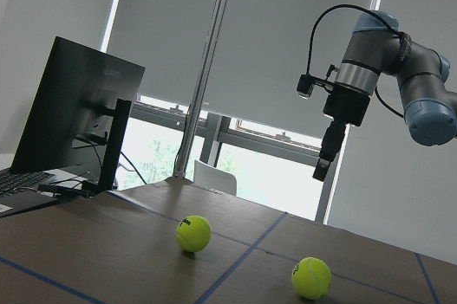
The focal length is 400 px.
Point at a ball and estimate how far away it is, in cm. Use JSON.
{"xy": [311, 277], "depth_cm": 68.0}
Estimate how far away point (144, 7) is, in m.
2.839
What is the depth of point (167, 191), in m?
1.155
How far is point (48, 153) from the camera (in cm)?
95.1
